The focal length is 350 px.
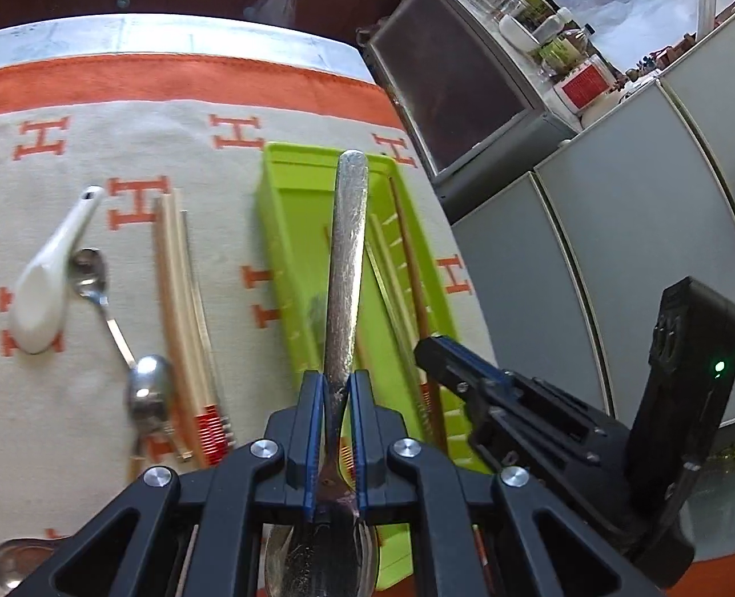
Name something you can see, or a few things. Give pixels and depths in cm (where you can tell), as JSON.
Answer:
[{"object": "orange-and-cream cloth", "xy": [4, 166]}, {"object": "white ceramic spoon", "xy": [47, 286], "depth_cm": 13.8}, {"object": "steel spoon", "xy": [344, 269]}]

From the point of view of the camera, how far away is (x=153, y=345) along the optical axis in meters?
0.182

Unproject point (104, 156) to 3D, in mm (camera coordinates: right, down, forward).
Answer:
(-194, -105, 192)

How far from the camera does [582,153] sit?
51.0 centimetres

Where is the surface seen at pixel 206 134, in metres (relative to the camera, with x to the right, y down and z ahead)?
(-0.131, -0.135, 0.245)

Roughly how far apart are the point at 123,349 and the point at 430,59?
2.962ft

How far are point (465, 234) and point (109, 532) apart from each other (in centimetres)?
78.3

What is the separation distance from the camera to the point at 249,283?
22.9cm

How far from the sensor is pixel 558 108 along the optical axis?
591mm

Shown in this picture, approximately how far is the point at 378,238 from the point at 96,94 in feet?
0.949

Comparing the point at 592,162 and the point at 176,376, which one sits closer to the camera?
the point at 176,376

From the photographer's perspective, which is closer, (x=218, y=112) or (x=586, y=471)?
(x=586, y=471)

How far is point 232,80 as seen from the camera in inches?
10.97

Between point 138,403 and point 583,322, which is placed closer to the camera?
point 138,403

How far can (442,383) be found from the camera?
7.34 inches

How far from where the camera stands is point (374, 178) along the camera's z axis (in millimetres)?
294

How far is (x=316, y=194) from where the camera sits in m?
0.281

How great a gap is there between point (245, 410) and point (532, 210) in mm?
619
